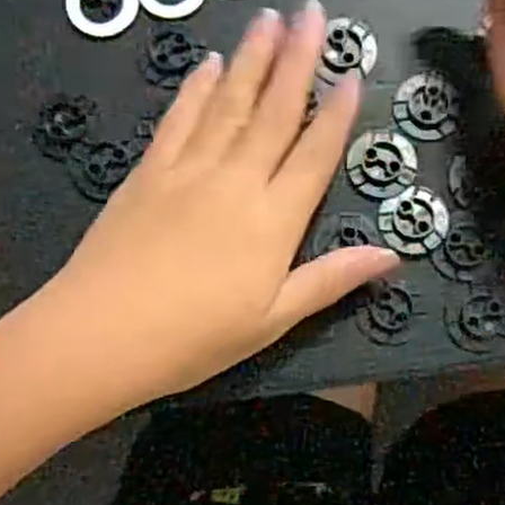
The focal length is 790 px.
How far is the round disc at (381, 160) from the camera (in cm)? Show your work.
Edges: (344, 165), (418, 164)
Actual size ≈ 3.0 cm
Apparent size = √((418 - 344)² + (165 - 164)²) = 74 px
Distance = focal length × actual size / apparent size = 790 × 3.0 / 74 = 32.0 cm
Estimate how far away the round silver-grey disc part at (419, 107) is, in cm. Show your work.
Edges: (423, 72), (423, 142)
Actual size ≈ 2.9 cm
Apparent size = 142 - 72 = 70 px
Distance = focal length × actual size / apparent size = 790 × 2.9 / 70 = 32.7 cm
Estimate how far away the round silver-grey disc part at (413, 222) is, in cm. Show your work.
Edges: (412, 185), (412, 258)
Actual size ≈ 2.9 cm
Apparent size = 258 - 185 = 73 px
Distance = focal length × actual size / apparent size = 790 × 2.9 / 73 = 31.4 cm
